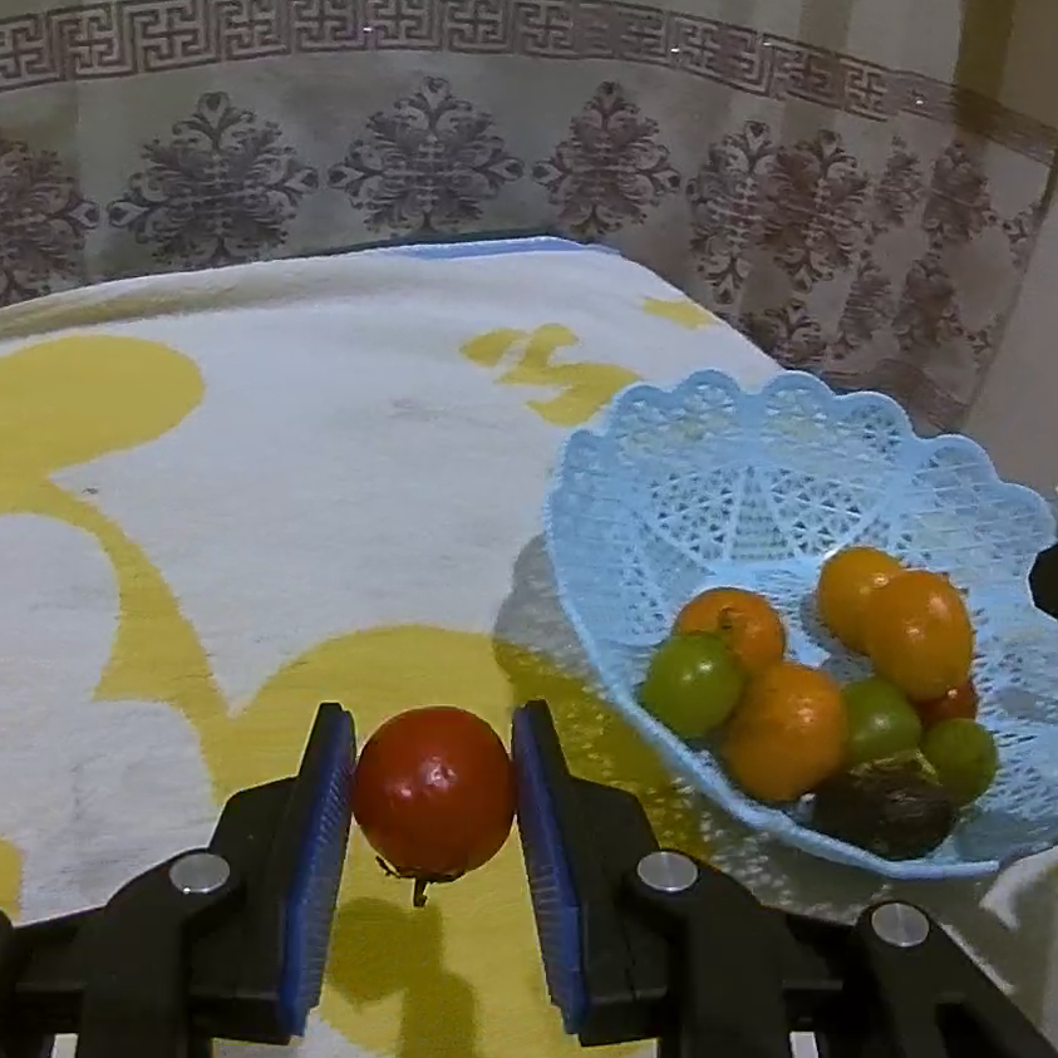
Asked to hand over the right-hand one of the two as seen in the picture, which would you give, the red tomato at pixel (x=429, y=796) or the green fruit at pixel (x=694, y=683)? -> the green fruit
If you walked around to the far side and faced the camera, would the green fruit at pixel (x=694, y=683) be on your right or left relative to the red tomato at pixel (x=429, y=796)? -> left
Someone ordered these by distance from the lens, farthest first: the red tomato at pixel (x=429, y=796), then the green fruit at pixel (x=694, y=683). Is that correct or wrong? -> wrong
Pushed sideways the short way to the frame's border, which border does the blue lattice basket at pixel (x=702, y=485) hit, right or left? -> right
